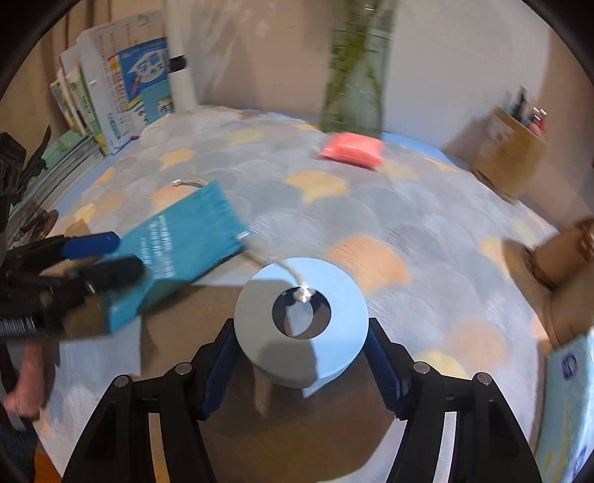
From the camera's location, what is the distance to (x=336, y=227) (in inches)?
6.57

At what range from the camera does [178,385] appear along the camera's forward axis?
0.204ft

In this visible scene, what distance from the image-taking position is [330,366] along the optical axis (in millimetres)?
85

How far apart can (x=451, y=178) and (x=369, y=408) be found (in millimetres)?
261

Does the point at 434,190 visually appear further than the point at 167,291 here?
Yes

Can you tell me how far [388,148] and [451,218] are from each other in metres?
0.129

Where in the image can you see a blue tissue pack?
[568,390]

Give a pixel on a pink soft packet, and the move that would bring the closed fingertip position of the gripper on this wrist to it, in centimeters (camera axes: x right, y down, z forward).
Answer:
(353, 151), offset (5.3, -14.8, 7.6)

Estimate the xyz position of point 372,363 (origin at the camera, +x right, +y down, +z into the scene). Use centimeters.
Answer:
(3.3, 4.6, 9.3)

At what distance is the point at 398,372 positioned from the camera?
0.234 ft

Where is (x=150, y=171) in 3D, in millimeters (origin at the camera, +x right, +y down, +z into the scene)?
(-185, -114, 223)

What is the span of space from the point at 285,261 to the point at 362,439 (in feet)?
0.336

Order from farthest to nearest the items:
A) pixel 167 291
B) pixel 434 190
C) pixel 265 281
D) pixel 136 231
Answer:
pixel 434 190 → pixel 136 231 → pixel 167 291 → pixel 265 281

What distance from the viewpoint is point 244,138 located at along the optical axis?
0.840 ft

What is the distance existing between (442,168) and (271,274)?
25.5 centimetres

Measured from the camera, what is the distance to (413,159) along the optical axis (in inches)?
9.23

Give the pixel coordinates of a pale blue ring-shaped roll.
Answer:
(303, 320)

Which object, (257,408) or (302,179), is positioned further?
(302,179)

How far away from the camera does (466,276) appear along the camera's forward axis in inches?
5.62

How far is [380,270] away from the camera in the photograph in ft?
0.478
